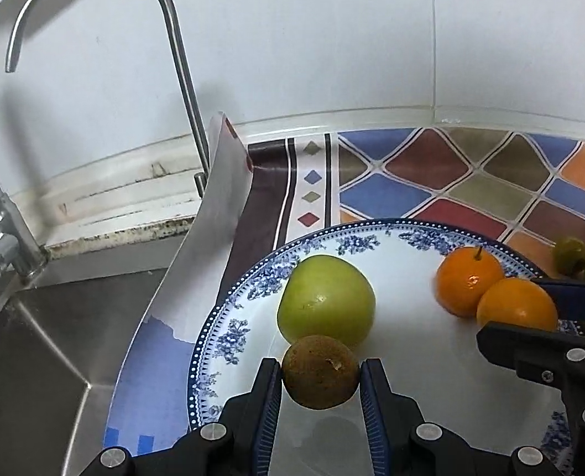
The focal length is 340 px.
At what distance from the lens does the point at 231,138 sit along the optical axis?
0.974 ft

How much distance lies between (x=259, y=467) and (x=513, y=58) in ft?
1.370

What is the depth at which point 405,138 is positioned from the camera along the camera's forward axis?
12.46 inches

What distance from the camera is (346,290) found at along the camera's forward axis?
151 mm

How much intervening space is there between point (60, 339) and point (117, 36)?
0.304 m

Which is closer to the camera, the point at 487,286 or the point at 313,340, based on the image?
the point at 313,340

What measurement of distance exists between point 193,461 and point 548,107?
0.462 meters

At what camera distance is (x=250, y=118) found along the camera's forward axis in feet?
1.128

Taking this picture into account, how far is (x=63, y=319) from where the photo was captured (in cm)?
26.6

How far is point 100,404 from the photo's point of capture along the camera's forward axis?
19.0cm

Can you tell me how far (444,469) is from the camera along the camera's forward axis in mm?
56

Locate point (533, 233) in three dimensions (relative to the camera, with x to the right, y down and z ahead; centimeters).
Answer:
(19.7, -1.0, 22.9)

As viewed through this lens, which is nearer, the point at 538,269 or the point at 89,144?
the point at 538,269

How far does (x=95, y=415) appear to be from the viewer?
18.3cm

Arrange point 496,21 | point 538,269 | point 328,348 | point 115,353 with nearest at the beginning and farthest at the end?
point 328,348 → point 538,269 → point 115,353 → point 496,21

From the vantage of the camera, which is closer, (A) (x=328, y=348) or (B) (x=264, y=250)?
(A) (x=328, y=348)

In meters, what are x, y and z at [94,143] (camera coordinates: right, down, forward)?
(-0.240, -0.121, 0.351)

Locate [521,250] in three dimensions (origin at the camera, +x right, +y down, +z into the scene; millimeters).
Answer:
(172, 4, 215)

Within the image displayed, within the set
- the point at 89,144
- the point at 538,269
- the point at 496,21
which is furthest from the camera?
the point at 89,144

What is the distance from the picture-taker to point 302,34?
0.952 ft

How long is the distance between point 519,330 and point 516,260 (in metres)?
0.111

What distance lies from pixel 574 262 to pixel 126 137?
1.458 feet

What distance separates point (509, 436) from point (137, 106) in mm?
420
